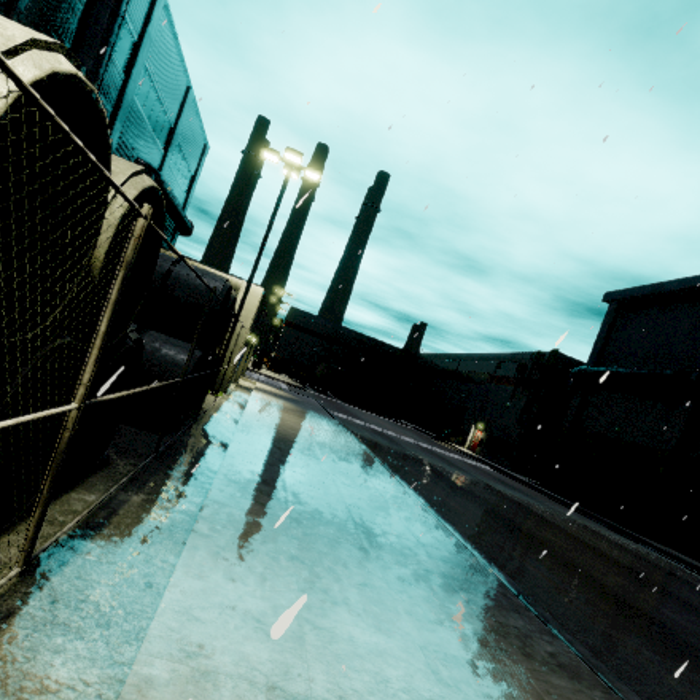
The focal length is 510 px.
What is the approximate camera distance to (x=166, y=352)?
10639 millimetres

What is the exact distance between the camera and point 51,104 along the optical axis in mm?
3881

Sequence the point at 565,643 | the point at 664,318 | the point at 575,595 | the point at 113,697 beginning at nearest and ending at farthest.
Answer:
the point at 113,697 → the point at 565,643 → the point at 575,595 → the point at 664,318

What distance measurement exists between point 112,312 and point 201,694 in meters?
2.84

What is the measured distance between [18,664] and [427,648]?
3550 millimetres

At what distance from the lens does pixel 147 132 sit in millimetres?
26683

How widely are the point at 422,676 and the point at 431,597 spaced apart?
82.8 inches

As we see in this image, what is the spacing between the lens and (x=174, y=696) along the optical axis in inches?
117

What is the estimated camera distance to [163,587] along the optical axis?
455cm

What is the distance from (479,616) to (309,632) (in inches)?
115

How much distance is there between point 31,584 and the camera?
3836 millimetres

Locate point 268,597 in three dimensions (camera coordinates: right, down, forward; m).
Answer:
(-0.80, 2.42, 4.69)

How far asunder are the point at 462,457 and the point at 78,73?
41788mm

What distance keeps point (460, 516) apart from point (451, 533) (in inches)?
168

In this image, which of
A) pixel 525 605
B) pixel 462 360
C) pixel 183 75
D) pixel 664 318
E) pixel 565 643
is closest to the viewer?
pixel 565 643

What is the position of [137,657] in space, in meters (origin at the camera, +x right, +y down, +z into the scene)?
(-1.42, 2.07, 3.19)

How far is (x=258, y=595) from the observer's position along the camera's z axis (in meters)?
4.66

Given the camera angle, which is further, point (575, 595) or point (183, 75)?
point (183, 75)

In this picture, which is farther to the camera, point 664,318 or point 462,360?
point 462,360

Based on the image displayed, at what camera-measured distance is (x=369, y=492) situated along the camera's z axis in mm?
11650

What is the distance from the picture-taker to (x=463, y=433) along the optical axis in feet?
183

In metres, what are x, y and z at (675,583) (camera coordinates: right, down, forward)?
(10.96, 7.93, 16.55)
